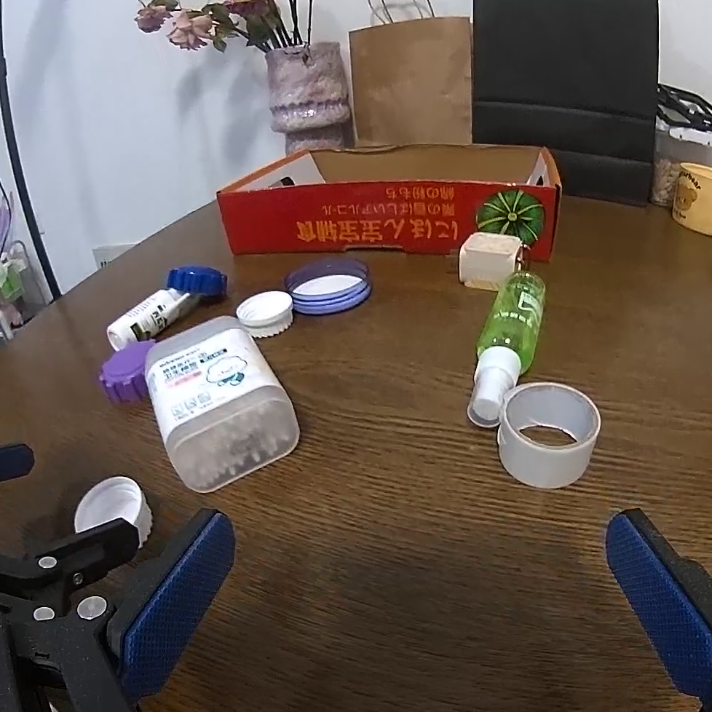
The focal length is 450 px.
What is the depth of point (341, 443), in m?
0.217
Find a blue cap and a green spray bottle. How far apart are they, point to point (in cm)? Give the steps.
Blue cap: at (195, 279), depth ~ 31.7 cm
Green spray bottle: at (507, 344), depth ~ 23.3 cm
Gap in the image plane ~ 23.3 cm
Depth gap = 31.7 - 23.3 = 8.4 cm
Total distance = sqrt(gap in the image plane**2 + depth gap**2) = sqrt(23.3**2 + 8.4**2) = 24.8 cm
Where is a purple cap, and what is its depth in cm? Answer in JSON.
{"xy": [122, 374], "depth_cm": 24.4}
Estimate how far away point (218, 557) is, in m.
0.095
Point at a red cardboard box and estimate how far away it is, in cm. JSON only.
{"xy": [418, 200], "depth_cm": 36.1}
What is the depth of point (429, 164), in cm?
54.3
